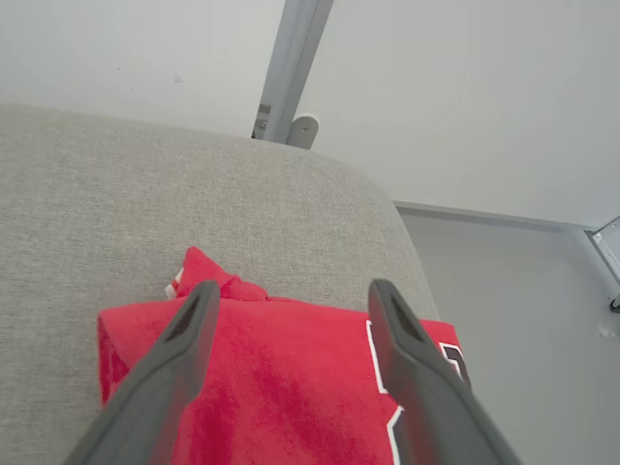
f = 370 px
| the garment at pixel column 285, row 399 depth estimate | 18.8 cm. |
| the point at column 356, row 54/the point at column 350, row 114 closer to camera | The point at column 356, row 54. |
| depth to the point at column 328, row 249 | 32.4 cm. |
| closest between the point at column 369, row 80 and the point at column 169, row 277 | The point at column 169, row 277. |
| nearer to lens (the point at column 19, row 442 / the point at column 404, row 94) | The point at column 19, row 442. |
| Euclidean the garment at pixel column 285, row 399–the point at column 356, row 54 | 52.1 cm. |
